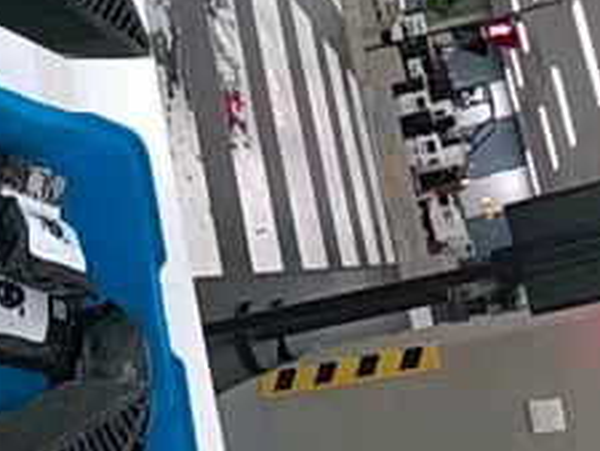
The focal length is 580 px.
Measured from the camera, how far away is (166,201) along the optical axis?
0.695 meters

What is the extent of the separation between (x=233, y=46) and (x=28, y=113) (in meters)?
2.860

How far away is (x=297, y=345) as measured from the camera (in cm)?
312.0

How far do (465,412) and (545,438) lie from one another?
323 mm

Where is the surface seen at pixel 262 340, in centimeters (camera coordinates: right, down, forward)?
(-16.1, 51.9, 266.1)

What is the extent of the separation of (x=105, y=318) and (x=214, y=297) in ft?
6.430

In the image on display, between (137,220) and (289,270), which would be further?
(289,270)

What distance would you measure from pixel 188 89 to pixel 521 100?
5.933m

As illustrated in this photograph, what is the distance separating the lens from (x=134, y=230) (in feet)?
1.703

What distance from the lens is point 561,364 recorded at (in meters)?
2.197

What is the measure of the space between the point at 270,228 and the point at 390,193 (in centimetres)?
441.1

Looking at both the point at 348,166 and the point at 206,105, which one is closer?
the point at 206,105

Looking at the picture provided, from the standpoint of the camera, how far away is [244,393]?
244.7 cm

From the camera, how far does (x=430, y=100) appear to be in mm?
7395

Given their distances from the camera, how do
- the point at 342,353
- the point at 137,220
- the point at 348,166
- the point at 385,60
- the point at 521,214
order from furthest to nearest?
the point at 385,60
the point at 348,166
the point at 342,353
the point at 521,214
the point at 137,220

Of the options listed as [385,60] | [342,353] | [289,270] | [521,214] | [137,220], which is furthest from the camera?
[385,60]

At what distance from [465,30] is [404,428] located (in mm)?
5947

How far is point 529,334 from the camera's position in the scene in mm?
2245

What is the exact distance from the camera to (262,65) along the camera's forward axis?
141.14 inches

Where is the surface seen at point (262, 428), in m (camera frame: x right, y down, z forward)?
(-0.153, 0.870, 2.522)

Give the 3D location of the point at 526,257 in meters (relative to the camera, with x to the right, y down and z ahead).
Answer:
(0.631, 0.090, 1.555)

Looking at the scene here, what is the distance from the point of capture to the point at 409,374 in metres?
2.396

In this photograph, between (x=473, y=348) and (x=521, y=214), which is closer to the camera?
(x=521, y=214)
